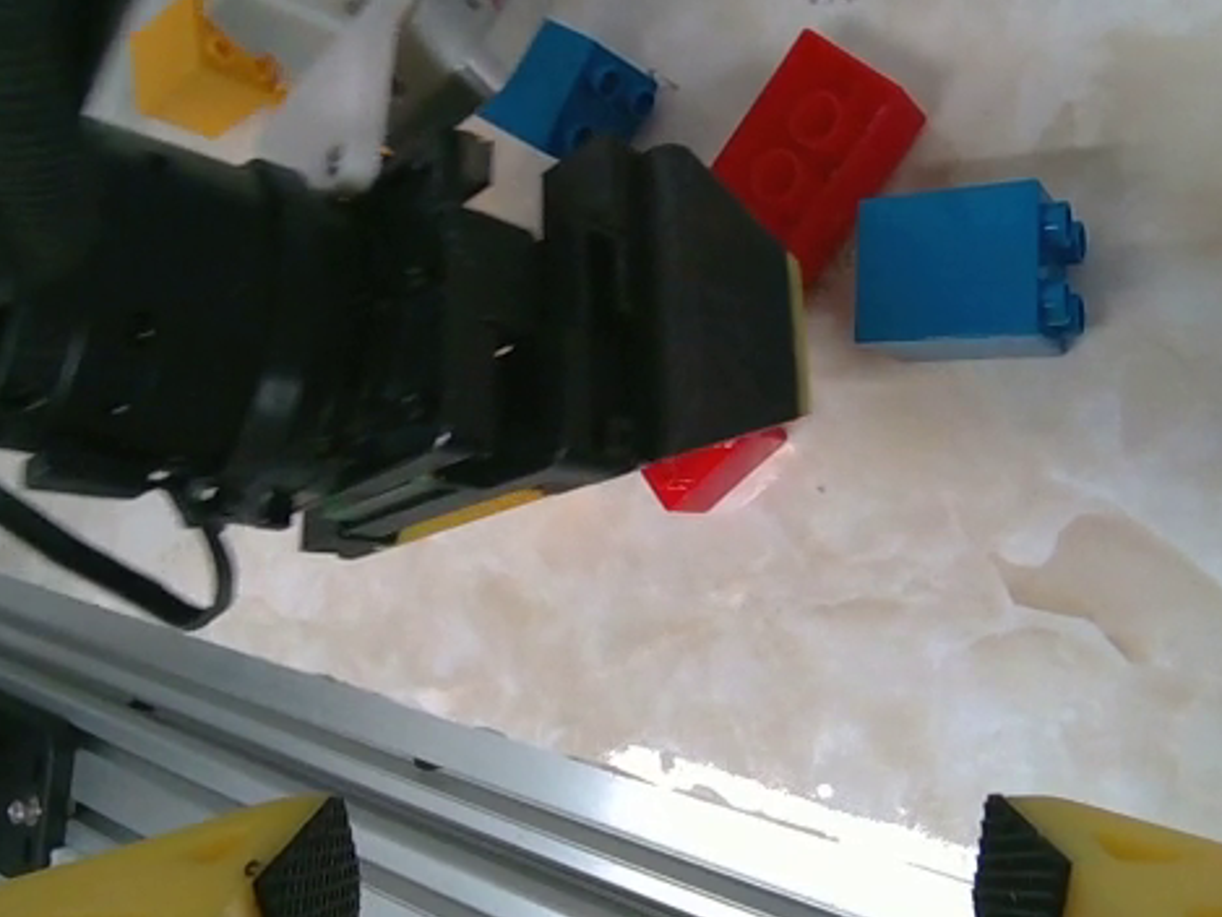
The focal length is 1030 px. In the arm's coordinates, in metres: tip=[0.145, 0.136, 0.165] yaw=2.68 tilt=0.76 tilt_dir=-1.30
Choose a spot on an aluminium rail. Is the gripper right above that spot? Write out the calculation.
Aluminium rail: pixel (478, 735)
Where the gripper would land: (1046, 665)
Gap right in the image: about -0.167 m
Gap up in the image: about -0.031 m
Image right, in the arm's axes = (cos(yaw), sin(yaw)) = (cos(2.68), sin(2.68)) = (-0.895, 0.445)
Image up, in the arm's axes = (-sin(yaw), cos(yaw)) = (-0.445, -0.895)
Move = gap right * image right + gap up * image up = -0.167 * (-0.895, 0.445) + (-0.031) * (-0.445, -0.895) = (0.163, -0.047) m
Target = tip + move = (0.145, 0.136) + (0.163, -0.047) = (0.308, 0.089) m
Length of the move = sqrt(0.163^2 + (-0.047)^2) = 0.170 m
Lined up (within 0.02 m)? 0.170 >= 0.02, so no
